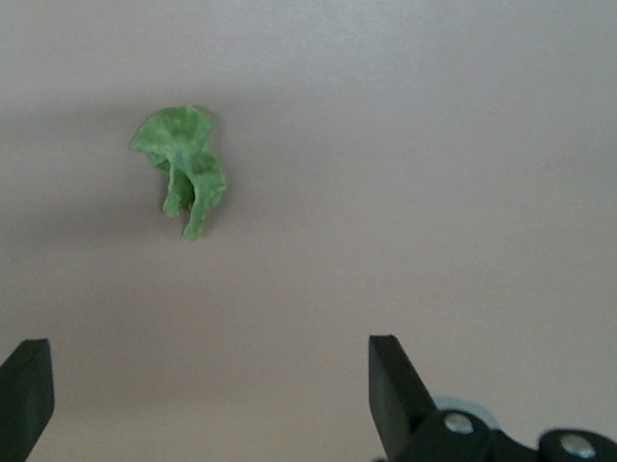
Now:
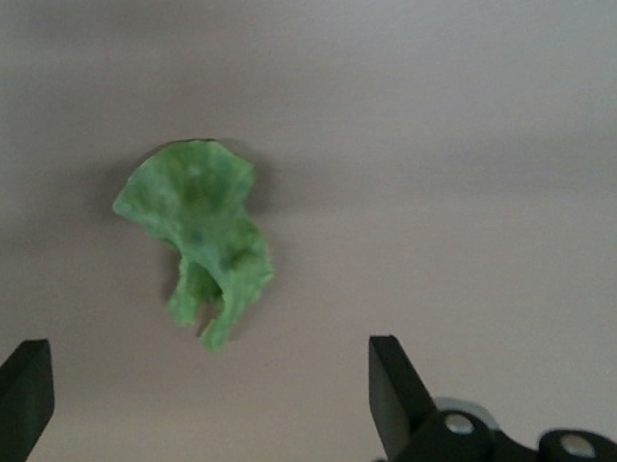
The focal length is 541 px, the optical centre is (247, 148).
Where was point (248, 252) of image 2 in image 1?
[210, 169]
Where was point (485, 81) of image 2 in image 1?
[336, 66]
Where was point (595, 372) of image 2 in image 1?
[431, 250]
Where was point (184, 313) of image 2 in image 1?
[172, 205]
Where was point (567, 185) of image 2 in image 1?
[392, 125]
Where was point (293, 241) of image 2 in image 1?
[236, 166]
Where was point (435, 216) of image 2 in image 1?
[318, 147]
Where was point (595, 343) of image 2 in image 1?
[428, 229]
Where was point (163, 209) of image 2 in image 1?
[160, 140]
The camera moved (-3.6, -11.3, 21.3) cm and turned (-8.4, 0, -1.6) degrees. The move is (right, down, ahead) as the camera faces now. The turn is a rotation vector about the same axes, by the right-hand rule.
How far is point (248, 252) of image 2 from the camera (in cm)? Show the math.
In image 1: (210, 169)
Lens distortion: small
Without the rotation = (210, 169) rotated by (8.4, 0, 1.6) degrees = (210, 88)
Disparity in y = 88 - 252 = -164 px
Pixels from centre = 88 - 148 = -60 px
Depth = (focal length × move down - pixels from centre × move ahead) / disparity = (541 × (-11.3) - (-60) × 21.3) / (-164) = (-6113.3 - (-1278)) / (-164) = -4835.3 / (-164) = 29.5 cm
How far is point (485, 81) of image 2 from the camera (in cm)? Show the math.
In image 1: (336, 66)
Lens distortion: small
Without the rotation = (336, 66) rotated by (8.4, 0, 1.6) degrees = (342, -15)
Disparity in x = 342 - 485 = -143 px
Pixels from centre = 342 - 247 = 95 px
Depth = (focal length × move right - pixels from centre × move ahead) / disparity = (541 × (-3.6) - 95 × 21.3) / (-143) = (-1947.6 - 2023.5) / (-143) = -3971.1 / (-143) = 27.8 cm
